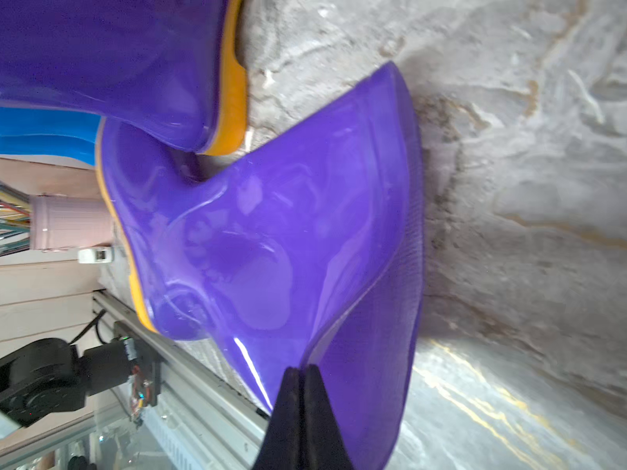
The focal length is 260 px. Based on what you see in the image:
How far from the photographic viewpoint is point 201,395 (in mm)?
305

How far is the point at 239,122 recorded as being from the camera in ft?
0.732

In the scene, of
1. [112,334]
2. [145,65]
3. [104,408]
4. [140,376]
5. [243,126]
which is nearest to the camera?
[145,65]

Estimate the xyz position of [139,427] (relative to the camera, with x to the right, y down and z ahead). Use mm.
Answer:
(-293, 302, 433)

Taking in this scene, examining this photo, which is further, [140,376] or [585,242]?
[140,376]

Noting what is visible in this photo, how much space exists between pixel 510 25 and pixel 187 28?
0.198m

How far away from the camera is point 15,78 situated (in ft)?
0.427

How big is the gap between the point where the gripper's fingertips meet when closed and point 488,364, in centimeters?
9.0

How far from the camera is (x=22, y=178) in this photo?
0.516 meters

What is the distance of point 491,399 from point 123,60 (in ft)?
0.877

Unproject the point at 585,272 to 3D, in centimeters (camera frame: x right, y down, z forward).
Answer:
(10.4, 1.3, 10.6)

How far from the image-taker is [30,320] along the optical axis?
53.3cm

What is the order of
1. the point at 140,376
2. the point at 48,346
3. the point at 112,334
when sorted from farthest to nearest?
the point at 112,334
the point at 140,376
the point at 48,346

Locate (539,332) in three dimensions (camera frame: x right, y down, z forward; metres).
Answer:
(0.094, 0.038, 0.115)

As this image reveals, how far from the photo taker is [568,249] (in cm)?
10.9

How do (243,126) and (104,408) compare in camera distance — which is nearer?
(243,126)

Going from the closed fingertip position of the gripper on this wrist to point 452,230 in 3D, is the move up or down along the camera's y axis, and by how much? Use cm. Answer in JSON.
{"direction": "up", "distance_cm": 5.2}

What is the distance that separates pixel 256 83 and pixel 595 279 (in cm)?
23.6

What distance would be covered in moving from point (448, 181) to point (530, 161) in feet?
0.101

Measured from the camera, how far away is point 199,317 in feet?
0.624

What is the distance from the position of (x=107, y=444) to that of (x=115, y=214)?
634mm

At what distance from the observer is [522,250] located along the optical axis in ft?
0.384

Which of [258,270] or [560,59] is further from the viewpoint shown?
[258,270]

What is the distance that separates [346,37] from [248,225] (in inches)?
5.10

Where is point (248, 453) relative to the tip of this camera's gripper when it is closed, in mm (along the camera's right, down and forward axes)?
(-59, 146, 156)

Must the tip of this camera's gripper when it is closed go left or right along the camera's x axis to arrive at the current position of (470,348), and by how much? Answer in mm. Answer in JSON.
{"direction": "right", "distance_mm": 79}

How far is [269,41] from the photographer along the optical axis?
20.8cm
